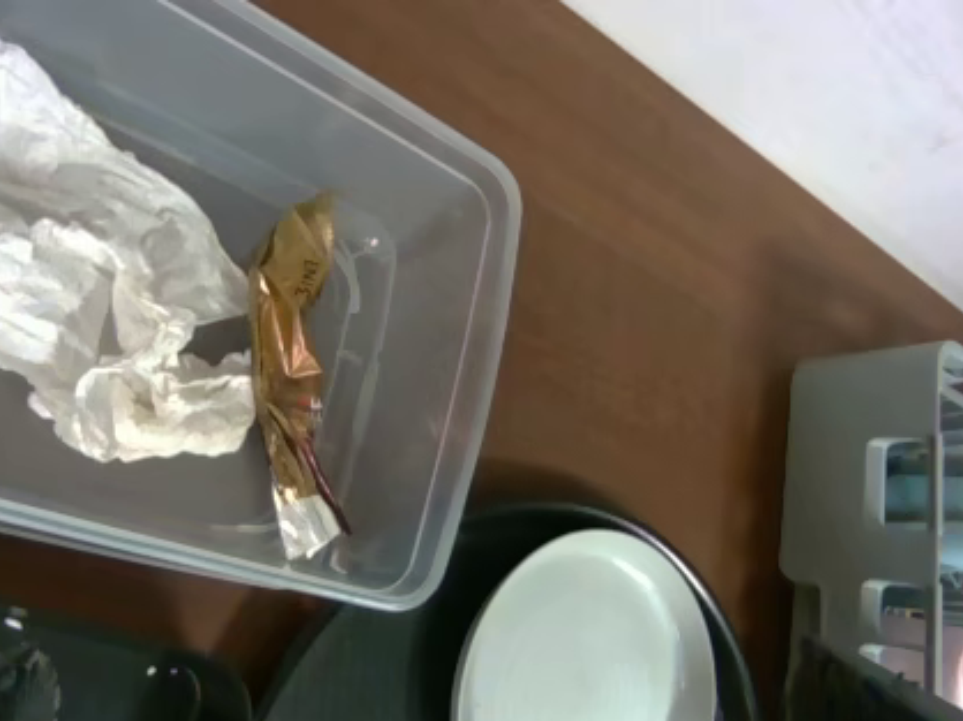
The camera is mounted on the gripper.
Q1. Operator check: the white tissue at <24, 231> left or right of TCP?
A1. left

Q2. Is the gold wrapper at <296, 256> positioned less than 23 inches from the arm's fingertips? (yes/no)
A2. yes

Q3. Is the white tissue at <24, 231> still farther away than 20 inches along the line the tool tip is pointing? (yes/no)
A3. no

